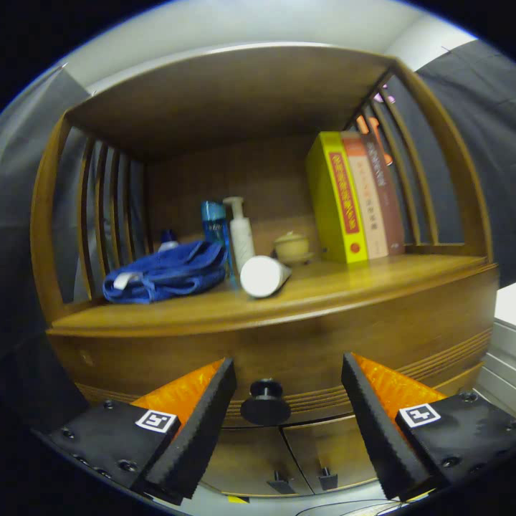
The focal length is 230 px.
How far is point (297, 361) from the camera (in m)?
0.190
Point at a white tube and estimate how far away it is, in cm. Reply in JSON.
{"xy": [264, 276], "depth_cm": 21.5}
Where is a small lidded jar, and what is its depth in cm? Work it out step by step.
Pixel: (293, 246)
Edge pixels: (275, 254), (310, 243)
Size in pixels = √((310 − 275)² + (254 − 243)²) = 37 px
Physical size ≈ 7.5 cm
Depth = focal length × physical size ÷ size in pixels = 230 × 7.5 ÷ 37 = 46.6 cm
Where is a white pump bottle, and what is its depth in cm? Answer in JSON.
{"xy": [241, 230], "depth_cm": 49.8}
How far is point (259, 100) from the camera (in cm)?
34.7
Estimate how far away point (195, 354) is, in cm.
18.4
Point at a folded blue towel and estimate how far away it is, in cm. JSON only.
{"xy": [166, 271], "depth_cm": 28.8}
